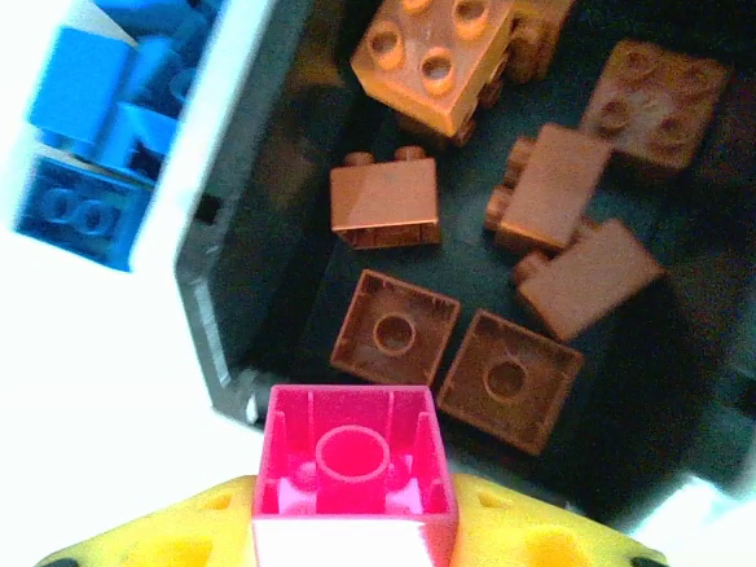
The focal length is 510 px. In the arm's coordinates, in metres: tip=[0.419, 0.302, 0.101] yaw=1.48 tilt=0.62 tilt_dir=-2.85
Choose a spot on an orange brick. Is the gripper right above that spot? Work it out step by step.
Orange brick: at (654, 100)
Spot straight below the gripper: (345, 506)
Offset right in the picture ≈ 0.076 m
Offset up in the picture ≈ 0.102 m
Picture right, in the arm's axes = (cos(yaw), sin(yaw)) = (cos(1.48), sin(1.48)) = (0.091, 0.996)
Picture up, in the arm's axes = (-sin(yaw), cos(yaw)) = (-0.996, 0.091)
Move = offset right × picture right + offset up × picture up = 0.076 × (0.091, 0.996) + 0.102 × (-0.996, 0.091) = (-0.095, 0.085) m
Target = tip + move = (0.419, 0.302) + (-0.095, 0.085) = (0.324, 0.387) m
Distance to move = √((-0.095)² + 0.085²) = 0.127 m
Lined up (within 0.02 m)? 0.127 ≥ 0.02, so no
